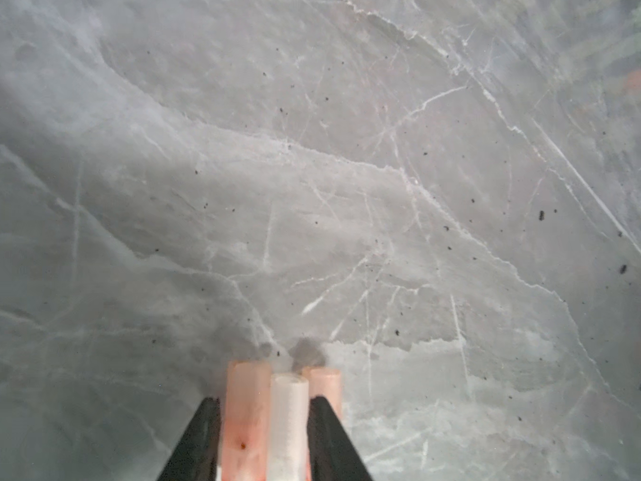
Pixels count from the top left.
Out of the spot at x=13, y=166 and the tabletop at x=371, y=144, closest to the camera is the spot at x=13, y=166.
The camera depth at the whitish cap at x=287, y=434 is 4.3 inches.
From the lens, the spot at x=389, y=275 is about 6.3 inches away.
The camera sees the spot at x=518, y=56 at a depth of 9.5 inches.
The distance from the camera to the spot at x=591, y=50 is 11.7 inches.
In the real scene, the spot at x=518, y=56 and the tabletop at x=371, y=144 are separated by 6.0 inches, point to point.
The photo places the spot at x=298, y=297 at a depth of 5.2 inches.
